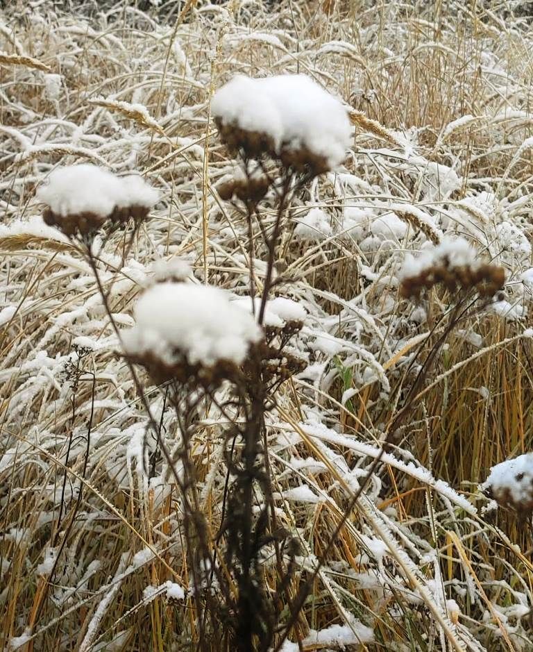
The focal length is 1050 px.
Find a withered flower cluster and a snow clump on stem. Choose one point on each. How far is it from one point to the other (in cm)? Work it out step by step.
Withered flower cluster: at (455, 279), depth: about 64.2 cm
Snow clump on stem: at (283, 120), depth: about 59.2 cm
Difference across the image: about 13.7 cm
Depth difference = 64.2 - 59.2 = 5.0 cm
Total distance = sqrt(difference across the image^2 + depth difference^2) = sqrt(13.7^2 + 5.0^2) = 14.6 cm
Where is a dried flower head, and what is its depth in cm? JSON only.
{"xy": [94, 199], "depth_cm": 61.7}
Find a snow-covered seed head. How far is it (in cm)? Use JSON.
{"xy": [190, 333], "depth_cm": 50.3}
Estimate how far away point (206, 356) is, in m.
0.504
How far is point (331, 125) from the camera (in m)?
0.596
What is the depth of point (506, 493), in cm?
69.3
